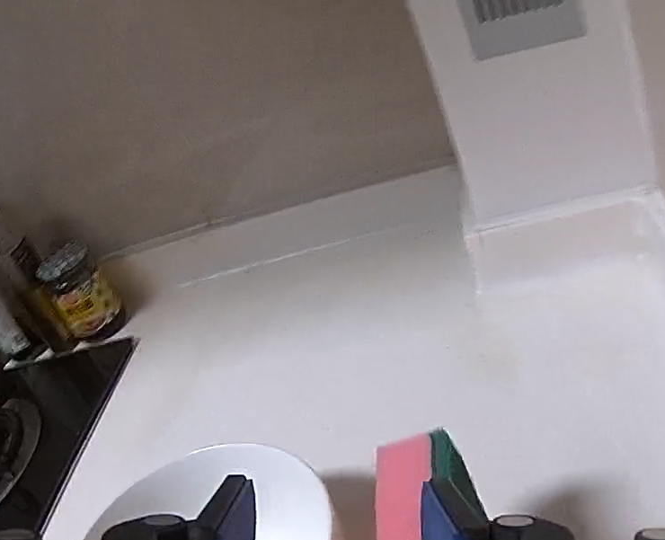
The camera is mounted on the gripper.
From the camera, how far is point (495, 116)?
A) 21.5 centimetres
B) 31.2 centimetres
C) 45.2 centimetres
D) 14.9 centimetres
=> C
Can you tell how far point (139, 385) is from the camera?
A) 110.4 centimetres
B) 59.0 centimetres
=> B
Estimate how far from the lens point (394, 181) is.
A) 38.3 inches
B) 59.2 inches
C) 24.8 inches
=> C
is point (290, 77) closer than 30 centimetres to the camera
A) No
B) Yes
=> A
